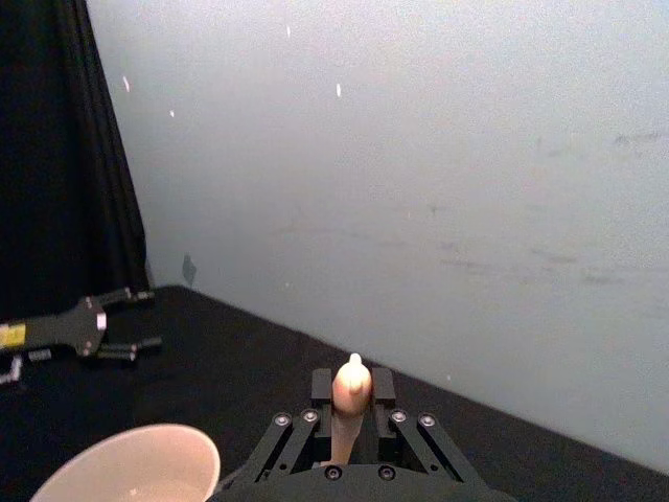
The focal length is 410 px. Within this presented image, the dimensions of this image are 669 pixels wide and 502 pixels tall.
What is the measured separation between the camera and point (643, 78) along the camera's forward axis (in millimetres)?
304

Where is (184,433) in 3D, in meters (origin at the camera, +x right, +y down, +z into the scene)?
(-0.123, 0.151, 0.339)

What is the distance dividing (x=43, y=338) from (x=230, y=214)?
377 mm

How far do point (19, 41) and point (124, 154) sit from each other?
28.2 centimetres

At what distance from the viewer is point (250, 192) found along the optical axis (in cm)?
67.2

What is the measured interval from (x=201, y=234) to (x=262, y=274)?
195mm

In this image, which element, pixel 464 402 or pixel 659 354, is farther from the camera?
pixel 464 402

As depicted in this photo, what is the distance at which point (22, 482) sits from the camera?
15.78 inches

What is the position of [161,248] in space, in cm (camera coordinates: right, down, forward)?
(-40.2, -0.7, 96.6)

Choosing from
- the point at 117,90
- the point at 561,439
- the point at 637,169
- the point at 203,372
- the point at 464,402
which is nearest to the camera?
the point at 637,169

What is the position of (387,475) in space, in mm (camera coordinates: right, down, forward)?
(13, 54, 99)

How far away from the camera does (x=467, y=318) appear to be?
45.6cm

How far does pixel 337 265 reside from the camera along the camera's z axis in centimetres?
57.7

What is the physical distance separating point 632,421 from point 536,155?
25.4cm

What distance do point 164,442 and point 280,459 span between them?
0.280 metres

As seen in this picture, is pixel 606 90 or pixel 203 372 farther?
pixel 203 372

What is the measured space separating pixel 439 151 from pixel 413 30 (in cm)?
12.4

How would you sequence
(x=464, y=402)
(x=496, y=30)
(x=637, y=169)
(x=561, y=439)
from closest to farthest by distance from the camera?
(x=637, y=169) < (x=496, y=30) < (x=561, y=439) < (x=464, y=402)

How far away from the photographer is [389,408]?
0.144m

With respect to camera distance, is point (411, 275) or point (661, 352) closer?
point (661, 352)

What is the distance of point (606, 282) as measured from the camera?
1.158 ft

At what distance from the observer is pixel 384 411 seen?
142 millimetres

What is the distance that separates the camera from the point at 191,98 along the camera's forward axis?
720 millimetres
